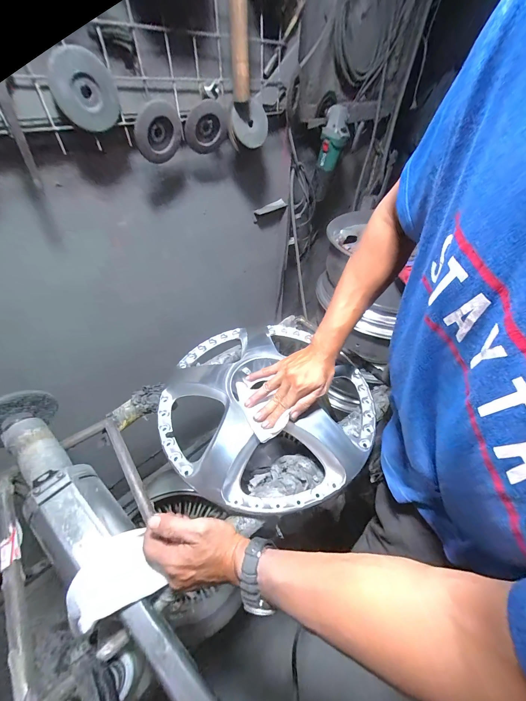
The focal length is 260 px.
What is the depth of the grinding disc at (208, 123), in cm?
56.7
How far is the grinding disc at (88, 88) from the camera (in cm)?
42.4
